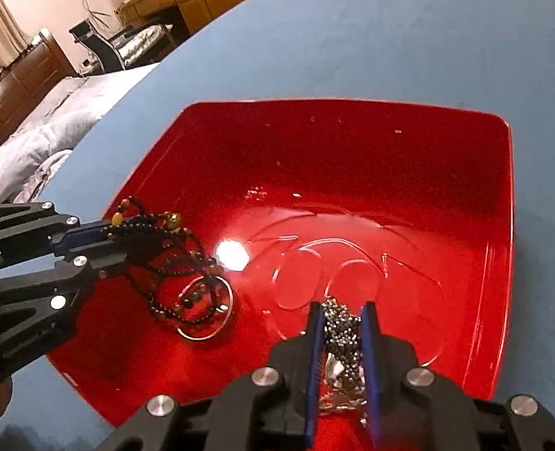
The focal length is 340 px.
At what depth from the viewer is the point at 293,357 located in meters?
0.089

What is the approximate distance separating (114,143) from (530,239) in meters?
0.501

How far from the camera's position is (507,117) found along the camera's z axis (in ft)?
0.797

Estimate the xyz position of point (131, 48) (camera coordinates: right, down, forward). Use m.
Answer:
(-1.050, -1.176, 1.941)

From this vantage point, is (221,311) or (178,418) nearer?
(178,418)

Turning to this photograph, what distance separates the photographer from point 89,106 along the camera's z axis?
1299 millimetres

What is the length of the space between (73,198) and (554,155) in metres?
0.543

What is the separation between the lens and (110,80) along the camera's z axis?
178.8cm

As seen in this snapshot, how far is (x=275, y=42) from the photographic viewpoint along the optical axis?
0.462 meters

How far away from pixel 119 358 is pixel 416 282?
22.2cm

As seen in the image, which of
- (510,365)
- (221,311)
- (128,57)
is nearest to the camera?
(510,365)

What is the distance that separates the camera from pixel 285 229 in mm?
249

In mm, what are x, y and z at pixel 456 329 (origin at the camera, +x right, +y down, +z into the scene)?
(100, 60, 167)

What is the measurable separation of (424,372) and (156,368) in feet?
0.668

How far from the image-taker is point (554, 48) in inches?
11.37

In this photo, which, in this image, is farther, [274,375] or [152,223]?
[152,223]

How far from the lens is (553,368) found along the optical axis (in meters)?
0.129

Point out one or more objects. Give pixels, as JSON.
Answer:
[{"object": "silver bangle ring", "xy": [206, 311]}, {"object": "silver ball chain", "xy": [341, 333]}]
